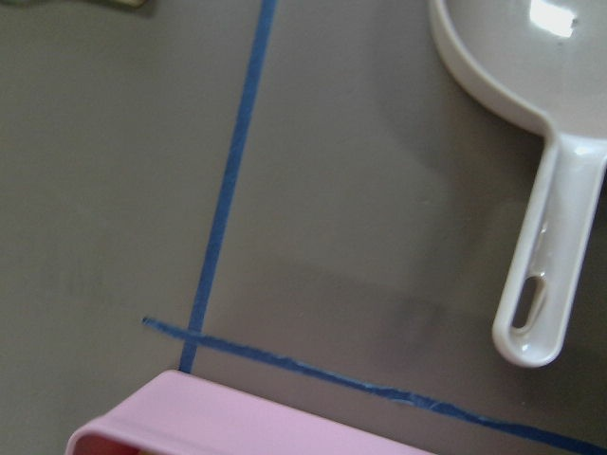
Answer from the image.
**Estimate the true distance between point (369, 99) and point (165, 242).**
Close to 176 millimeters.

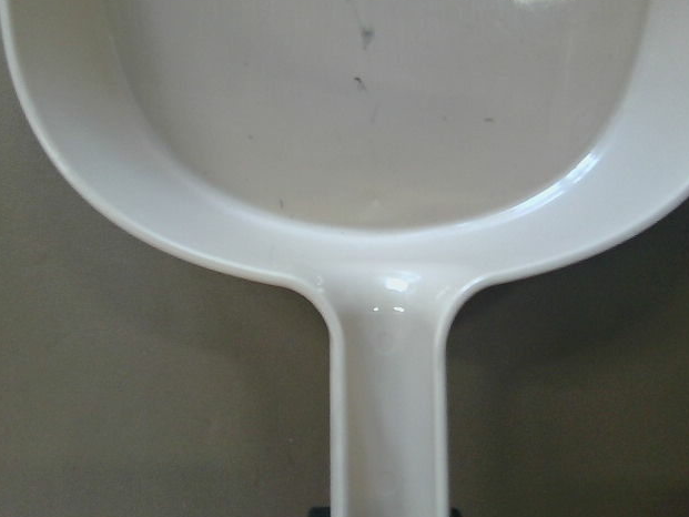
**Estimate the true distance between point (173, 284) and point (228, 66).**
Close to 84 millimeters.

